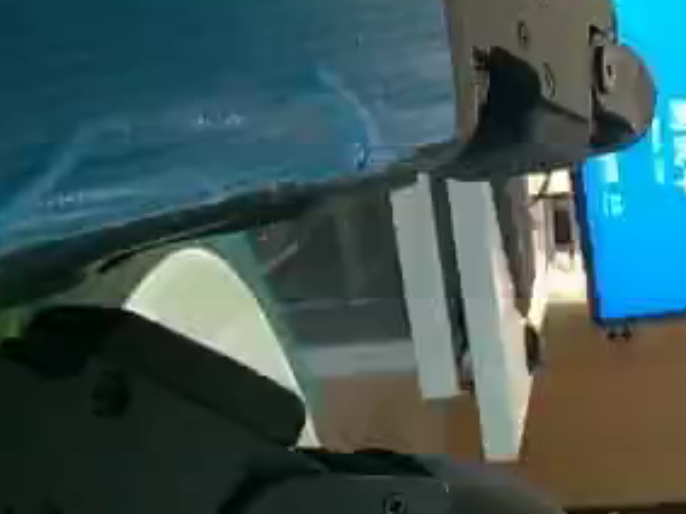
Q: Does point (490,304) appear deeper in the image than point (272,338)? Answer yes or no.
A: Yes
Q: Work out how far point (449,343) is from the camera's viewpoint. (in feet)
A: Around 5 feet
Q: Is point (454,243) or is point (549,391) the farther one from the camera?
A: Point (549,391)
